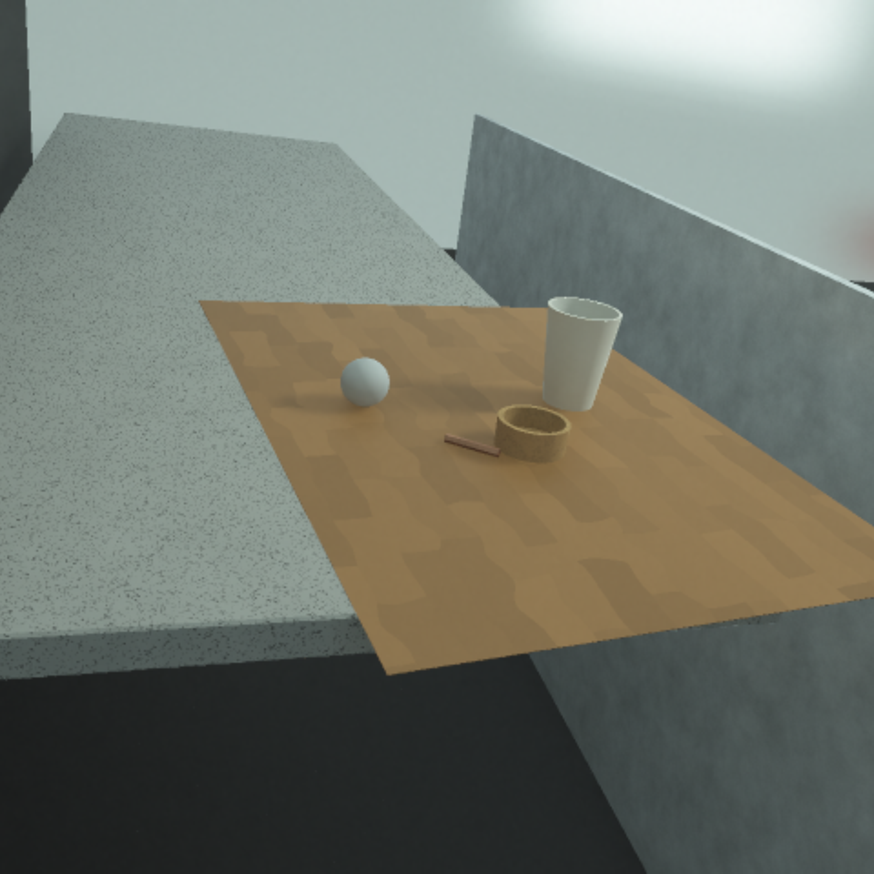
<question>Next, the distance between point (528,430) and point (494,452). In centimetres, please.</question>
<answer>6 cm.</answer>
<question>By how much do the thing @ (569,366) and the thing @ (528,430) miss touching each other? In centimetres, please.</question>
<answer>7 cm.</answer>
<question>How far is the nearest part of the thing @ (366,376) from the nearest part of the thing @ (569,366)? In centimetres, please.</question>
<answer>16 cm.</answer>
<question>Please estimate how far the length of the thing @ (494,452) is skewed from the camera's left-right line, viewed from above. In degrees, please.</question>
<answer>23°.</answer>
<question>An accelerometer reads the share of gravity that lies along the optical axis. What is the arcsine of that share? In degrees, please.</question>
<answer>24°.</answer>
